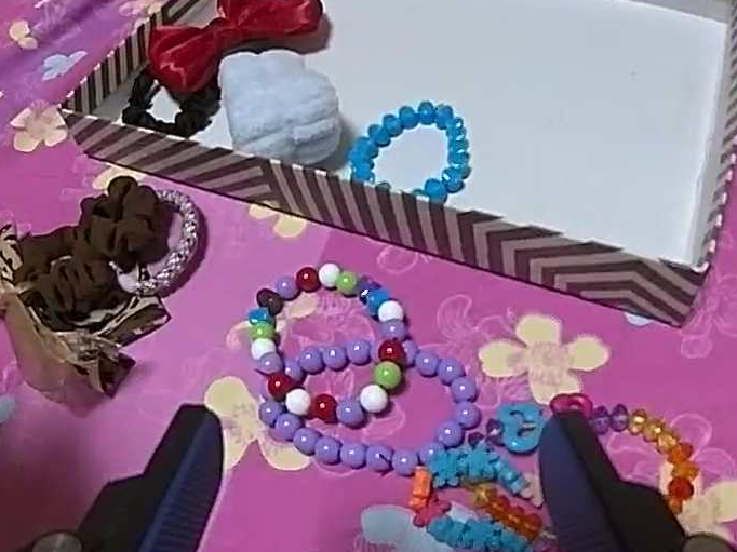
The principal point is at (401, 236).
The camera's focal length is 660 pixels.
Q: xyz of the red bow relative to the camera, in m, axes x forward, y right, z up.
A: 0.357, -0.108, 0.112
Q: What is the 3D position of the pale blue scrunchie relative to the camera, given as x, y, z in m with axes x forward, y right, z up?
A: 0.279, -0.040, 0.061
